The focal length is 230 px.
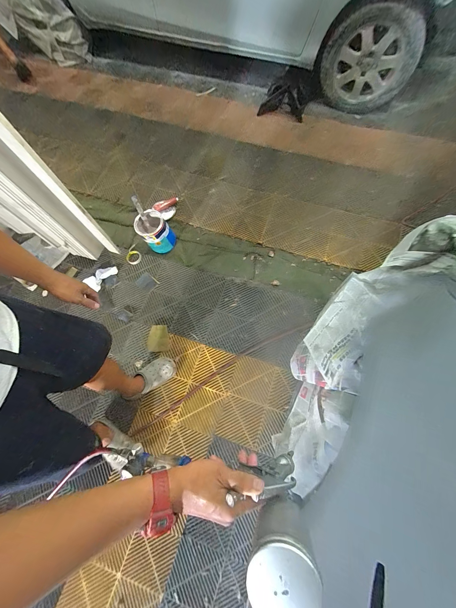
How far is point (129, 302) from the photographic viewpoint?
131.2cm

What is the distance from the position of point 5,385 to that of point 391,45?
99.72 inches

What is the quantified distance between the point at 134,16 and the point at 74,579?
3151mm

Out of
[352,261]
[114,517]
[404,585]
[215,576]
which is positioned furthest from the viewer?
[352,261]

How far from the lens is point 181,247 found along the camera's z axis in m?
1.444

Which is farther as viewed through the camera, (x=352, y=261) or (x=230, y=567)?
(x=352, y=261)

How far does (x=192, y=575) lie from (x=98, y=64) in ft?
10.866

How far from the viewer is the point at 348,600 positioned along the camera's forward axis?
399 mm

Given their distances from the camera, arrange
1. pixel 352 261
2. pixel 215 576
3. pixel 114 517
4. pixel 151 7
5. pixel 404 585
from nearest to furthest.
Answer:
pixel 114 517 → pixel 404 585 → pixel 215 576 → pixel 352 261 → pixel 151 7

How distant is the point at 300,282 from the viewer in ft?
4.459

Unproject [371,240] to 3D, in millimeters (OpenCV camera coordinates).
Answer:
(865, -380, 1410)

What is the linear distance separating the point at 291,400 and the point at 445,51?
2650mm

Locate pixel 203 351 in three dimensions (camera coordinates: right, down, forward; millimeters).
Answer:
(-130, 249, 1235)

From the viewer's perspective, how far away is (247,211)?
1530mm

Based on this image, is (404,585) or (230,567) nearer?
(404,585)

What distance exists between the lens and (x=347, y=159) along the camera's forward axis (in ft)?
5.783

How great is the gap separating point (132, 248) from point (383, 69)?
211.3 cm

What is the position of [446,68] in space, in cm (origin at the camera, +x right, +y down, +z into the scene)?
(148.2, -159.4, 158.4)

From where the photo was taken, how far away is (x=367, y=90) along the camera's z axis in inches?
66.40

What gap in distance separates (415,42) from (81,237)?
7.260 ft

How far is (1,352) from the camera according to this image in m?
0.433

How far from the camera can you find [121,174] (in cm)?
159.3

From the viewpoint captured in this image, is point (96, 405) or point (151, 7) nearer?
point (96, 405)
